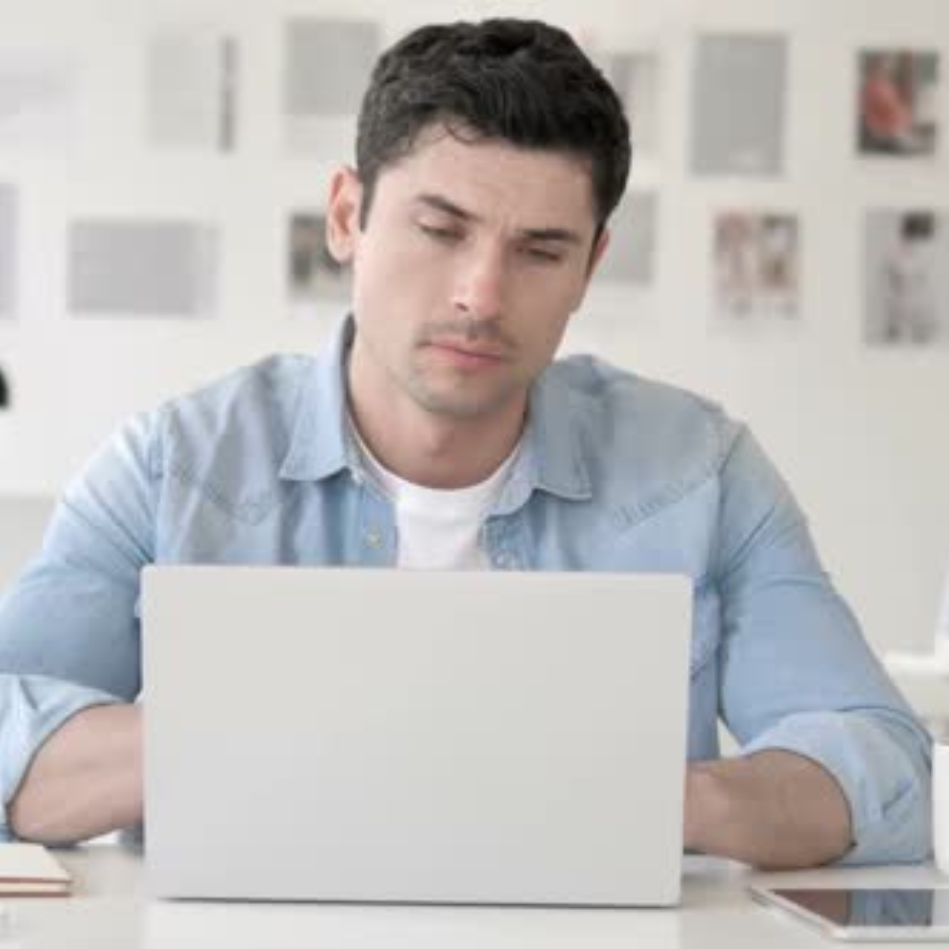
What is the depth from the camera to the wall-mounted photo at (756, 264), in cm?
482.4
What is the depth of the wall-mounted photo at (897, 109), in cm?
482.8
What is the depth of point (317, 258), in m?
4.801
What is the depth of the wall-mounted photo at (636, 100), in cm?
482.8
